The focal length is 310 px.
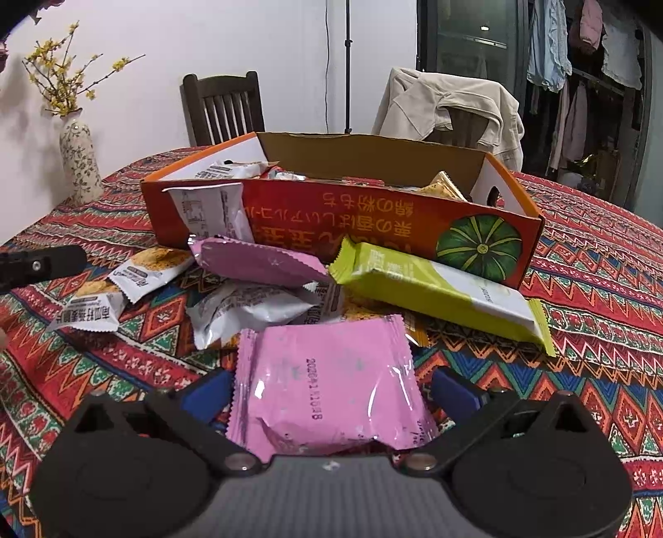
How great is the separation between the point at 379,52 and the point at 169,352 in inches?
74.69

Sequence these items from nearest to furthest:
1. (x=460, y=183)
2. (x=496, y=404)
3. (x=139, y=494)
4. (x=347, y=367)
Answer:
(x=139, y=494) < (x=496, y=404) < (x=347, y=367) < (x=460, y=183)

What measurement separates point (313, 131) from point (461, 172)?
143.3 cm

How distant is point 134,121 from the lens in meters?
0.59

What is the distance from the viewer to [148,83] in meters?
0.57

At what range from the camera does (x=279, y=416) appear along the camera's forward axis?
108 mm

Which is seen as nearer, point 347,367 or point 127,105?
point 347,367

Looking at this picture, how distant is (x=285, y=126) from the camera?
130.3 cm

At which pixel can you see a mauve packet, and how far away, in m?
[256,260], 0.161 m

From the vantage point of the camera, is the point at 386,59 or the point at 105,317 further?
the point at 386,59

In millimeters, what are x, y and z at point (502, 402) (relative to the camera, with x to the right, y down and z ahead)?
(50, 30, 77)

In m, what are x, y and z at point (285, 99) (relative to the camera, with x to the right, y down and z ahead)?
(-0.220, -0.941, 1.224)

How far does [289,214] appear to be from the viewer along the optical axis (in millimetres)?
213

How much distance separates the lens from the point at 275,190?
0.20 m

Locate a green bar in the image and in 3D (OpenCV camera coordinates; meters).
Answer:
(435, 289), at (0.057, -0.005, 0.164)

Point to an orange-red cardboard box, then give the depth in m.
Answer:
(373,219), 0.197 m

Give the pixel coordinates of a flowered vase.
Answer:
(79,161)

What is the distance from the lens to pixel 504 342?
17.5 cm

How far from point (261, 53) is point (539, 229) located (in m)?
1.33

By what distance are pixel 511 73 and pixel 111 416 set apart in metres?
2.19

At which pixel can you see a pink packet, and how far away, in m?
(327, 389), 0.117 m

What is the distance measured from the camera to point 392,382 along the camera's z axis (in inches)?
4.77

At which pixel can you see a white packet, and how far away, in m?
(211,210), 0.202 m
